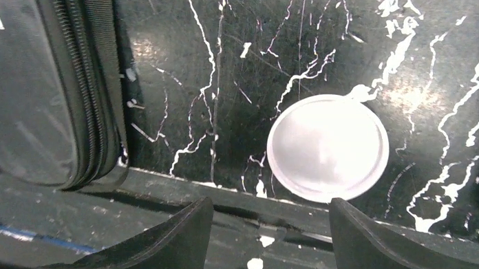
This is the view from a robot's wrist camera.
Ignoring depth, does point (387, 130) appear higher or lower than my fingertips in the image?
Higher
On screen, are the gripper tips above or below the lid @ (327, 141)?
Below
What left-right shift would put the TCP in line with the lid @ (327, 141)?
3.2 cm to the right
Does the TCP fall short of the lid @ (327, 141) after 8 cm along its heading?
Nope
